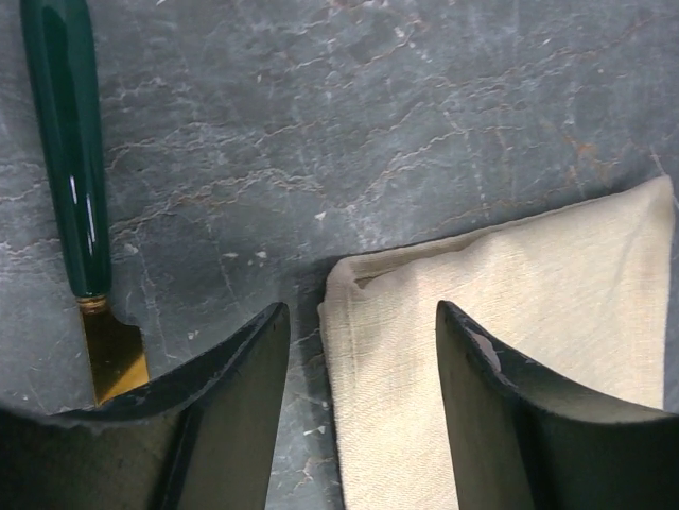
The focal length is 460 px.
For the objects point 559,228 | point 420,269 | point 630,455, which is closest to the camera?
point 630,455

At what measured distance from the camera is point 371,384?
17.3 cm

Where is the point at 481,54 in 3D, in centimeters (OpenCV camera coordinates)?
(6.3, -8.9, 20.0)

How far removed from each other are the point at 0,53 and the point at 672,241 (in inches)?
15.13

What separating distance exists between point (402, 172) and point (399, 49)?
48 millimetres

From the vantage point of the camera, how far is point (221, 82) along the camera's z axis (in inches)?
5.78

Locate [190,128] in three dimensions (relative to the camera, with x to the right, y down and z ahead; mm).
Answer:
(-46, -39, 144)

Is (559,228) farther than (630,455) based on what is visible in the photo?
Yes

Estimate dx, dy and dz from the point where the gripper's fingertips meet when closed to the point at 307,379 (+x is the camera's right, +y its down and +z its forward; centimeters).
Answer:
(-1.9, 2.9, 2.7)

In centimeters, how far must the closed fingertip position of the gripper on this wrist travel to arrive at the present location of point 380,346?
2.6

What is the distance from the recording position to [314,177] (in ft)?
0.549

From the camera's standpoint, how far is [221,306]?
6.15 inches

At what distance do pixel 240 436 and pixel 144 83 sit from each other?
104 mm

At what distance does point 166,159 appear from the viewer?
0.142 meters

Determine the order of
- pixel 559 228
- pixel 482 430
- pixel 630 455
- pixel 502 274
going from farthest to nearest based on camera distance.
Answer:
pixel 559 228, pixel 502 274, pixel 482 430, pixel 630 455

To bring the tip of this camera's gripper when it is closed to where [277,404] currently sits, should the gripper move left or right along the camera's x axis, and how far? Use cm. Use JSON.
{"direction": "left", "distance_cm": 2.4}

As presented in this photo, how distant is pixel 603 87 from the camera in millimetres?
250

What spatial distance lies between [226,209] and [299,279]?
3.7 cm

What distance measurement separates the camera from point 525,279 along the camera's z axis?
20.8 centimetres

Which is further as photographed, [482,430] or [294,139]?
[294,139]

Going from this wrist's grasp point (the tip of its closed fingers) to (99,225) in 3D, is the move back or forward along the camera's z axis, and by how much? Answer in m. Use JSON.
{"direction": "back", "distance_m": 0.022}

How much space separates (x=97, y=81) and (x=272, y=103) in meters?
0.052

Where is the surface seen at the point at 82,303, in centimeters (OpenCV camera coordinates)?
(-7.0, 1.3, 12.9)

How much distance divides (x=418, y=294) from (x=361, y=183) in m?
0.048

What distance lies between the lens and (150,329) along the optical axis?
0.146 metres

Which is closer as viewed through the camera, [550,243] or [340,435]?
[340,435]

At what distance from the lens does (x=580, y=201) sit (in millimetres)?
253
